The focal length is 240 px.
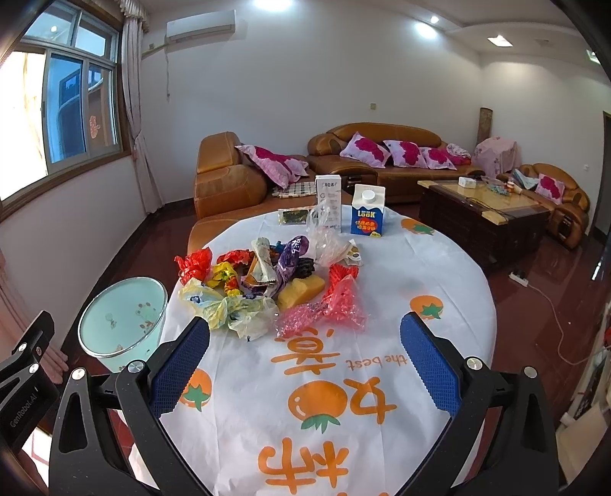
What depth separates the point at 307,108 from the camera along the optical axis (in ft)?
8.178

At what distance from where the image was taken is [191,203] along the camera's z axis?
2617mm

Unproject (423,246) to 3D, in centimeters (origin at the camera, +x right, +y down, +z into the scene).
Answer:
(26.2, -0.9, 46.5)

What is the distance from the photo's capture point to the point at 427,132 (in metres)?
2.693

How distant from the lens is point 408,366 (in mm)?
226

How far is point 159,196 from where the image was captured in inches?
93.41

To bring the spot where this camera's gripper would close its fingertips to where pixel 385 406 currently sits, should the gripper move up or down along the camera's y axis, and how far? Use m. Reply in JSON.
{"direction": "down", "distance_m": 0.115}

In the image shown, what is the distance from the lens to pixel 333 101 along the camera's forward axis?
2.517 m

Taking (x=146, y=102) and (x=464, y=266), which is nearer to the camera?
(x=464, y=266)

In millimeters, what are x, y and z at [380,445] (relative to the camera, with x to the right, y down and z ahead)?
(68, 172, 145)

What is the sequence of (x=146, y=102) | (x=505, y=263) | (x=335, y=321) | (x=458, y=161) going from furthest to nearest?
(x=458, y=161)
(x=146, y=102)
(x=505, y=263)
(x=335, y=321)

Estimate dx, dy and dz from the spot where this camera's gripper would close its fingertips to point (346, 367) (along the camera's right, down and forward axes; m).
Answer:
(0.048, 0.093, 0.107)

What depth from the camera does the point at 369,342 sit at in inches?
10.80

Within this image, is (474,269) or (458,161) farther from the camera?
(458,161)

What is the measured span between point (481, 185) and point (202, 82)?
309.5cm

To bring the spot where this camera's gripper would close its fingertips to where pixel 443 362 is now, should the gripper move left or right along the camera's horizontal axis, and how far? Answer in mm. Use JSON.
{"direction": "right", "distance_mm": 49}

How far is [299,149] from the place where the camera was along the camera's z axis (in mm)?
2725

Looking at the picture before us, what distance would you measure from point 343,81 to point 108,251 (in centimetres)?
317.1

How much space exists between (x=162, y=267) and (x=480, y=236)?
2285 millimetres

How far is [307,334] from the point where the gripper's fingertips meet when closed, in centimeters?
18.1

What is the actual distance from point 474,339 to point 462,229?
1407 mm

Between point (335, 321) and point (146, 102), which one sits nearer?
point (335, 321)

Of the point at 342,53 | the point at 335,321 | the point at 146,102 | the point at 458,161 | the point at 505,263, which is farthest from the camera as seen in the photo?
the point at 458,161

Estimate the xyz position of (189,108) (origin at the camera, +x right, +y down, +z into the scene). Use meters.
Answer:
(-1.283, -1.624, 2.114)

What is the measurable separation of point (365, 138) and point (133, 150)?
8.494 ft

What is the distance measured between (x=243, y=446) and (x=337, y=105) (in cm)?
316.8

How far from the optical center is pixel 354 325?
0.299 meters
